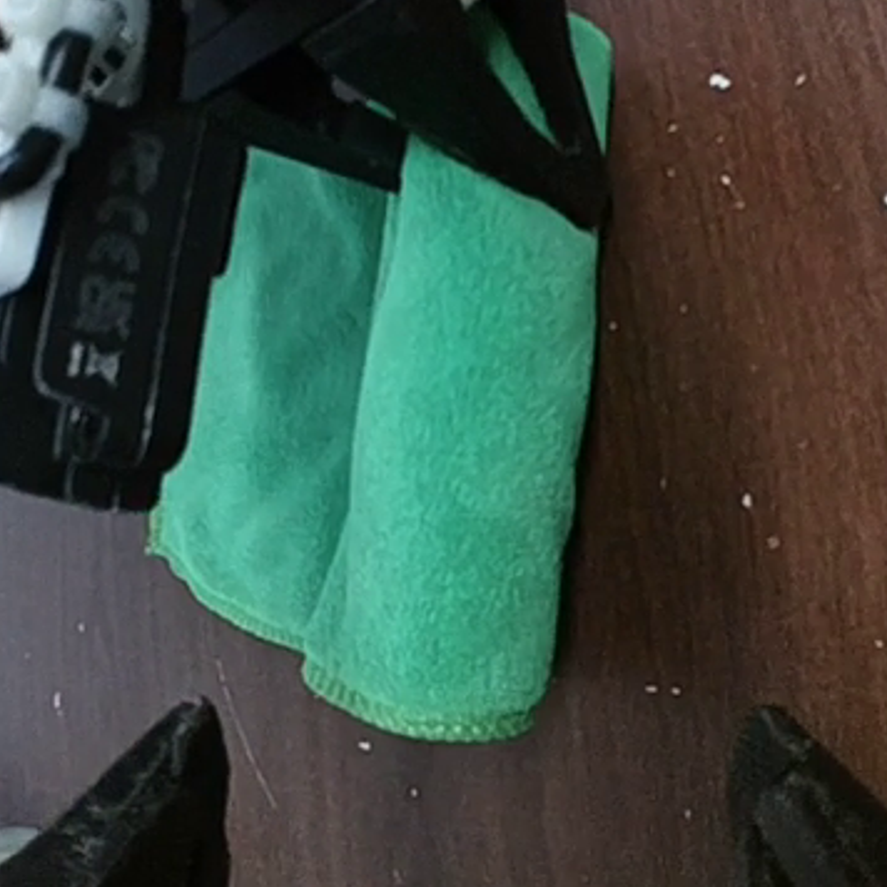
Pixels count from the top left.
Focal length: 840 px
How much lateral travel brings the tool tip in line with the green towel @ (x=365, y=507) (m)? 0.021 m to the left
Distance the end effector must still advance to draw even with the green towel @ (x=365, y=507) (m)? About 0.060 m
